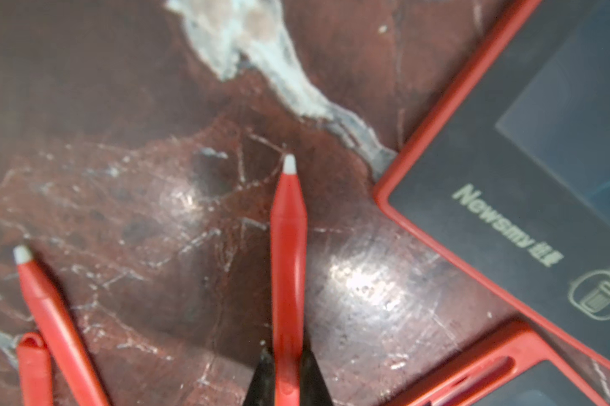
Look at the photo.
Operator: I need the offset from my fingertips to the red stylus located at (287, 216) along my own left/right, up/down and forward/back axes. Use meters. Use signs: + is right and up and forward.
Robot: (0.000, 0.053, -0.002)
